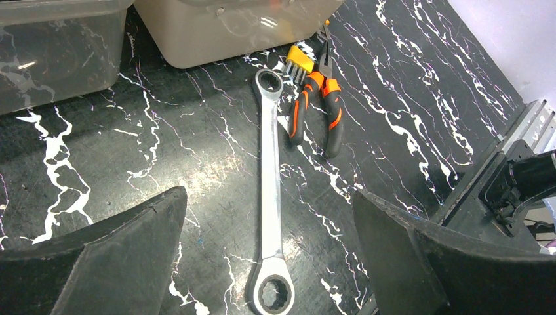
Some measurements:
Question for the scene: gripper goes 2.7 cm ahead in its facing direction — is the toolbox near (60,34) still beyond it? yes
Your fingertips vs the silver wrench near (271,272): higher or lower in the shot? higher
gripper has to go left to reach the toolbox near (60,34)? yes
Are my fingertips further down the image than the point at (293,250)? no
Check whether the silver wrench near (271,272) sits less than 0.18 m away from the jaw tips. yes
